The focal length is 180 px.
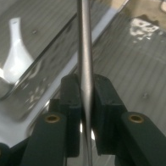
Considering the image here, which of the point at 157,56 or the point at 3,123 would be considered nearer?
the point at 3,123

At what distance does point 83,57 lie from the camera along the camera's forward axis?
8.8 cm

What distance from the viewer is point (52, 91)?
24.4 centimetres

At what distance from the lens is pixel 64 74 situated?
255 mm

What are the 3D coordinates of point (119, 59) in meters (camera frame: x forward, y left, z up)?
(0.272, -0.052, 0.034)

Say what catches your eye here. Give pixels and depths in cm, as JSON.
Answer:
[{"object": "thin metal rod-like utensil", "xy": [83, 38], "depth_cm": 8.9}]

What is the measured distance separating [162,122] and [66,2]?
247 mm

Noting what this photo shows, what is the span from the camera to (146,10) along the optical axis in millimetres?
295

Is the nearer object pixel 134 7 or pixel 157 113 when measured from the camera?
pixel 157 113

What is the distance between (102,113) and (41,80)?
14.7 centimetres

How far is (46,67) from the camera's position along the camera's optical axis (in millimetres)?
204

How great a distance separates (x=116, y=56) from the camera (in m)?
0.275

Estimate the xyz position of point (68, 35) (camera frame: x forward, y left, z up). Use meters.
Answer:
(0.215, 0.018, 0.056)

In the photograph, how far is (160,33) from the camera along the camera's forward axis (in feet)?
0.988

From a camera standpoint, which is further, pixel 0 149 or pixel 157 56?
pixel 157 56

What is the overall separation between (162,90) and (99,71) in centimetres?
8.6

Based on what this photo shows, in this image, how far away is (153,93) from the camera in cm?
25.2
